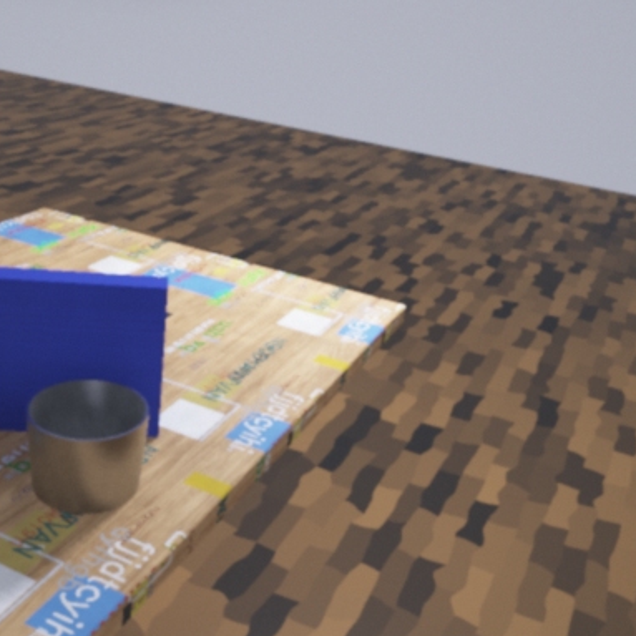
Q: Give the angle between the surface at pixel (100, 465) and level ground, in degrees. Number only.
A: 87
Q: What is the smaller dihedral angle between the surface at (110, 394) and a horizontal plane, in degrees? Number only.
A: 88
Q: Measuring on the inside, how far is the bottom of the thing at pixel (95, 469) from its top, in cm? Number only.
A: 7.4
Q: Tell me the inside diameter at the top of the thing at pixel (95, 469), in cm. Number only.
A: 10.6
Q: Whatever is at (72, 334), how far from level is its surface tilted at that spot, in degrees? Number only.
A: 90
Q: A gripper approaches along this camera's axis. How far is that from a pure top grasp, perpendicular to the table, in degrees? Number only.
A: 66
